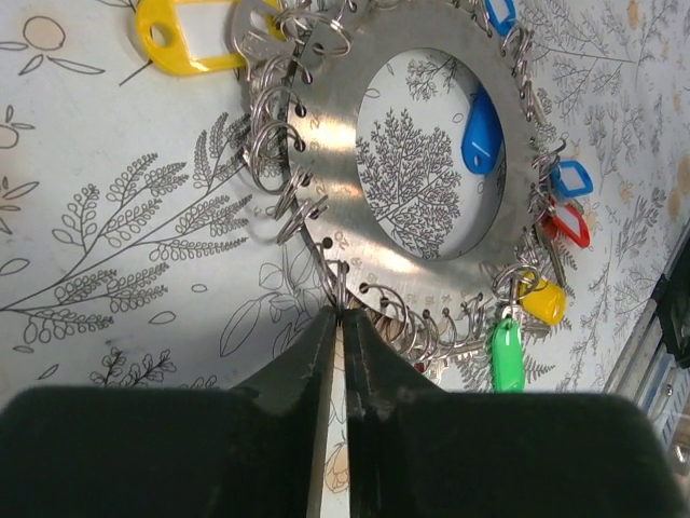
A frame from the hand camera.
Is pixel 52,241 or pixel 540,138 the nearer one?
Pixel 52,241.

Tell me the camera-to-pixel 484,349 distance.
~20.7 centimeters.

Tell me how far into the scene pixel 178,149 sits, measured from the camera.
~12.1 centimeters.

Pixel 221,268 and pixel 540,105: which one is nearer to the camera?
Pixel 221,268.

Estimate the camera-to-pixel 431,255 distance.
~18.4 centimeters.

